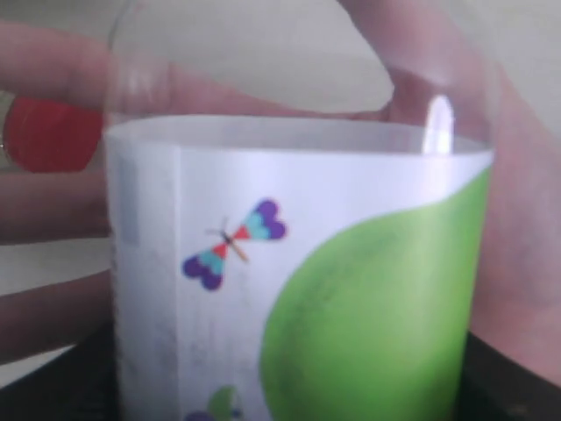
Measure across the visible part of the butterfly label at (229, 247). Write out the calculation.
Actual size: about 1.5 cm
Opposite edges: (192, 277), (278, 210)
Size in the image = sqrt((278 - 192)^2 + (277 - 210)^2) = 109 px
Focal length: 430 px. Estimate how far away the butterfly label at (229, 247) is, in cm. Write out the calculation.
Distance from the camera = focal length * actual size / size in the image = 430 * 1.5 / 109 = 5.9 cm
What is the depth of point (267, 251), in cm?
5.6
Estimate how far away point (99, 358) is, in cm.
7.1
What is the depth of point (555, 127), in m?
0.19
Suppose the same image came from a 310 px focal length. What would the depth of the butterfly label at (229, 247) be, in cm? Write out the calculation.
Distance from the camera = focal length * actual size / size in the image = 310 * 1.5 / 109 = 4.3 cm
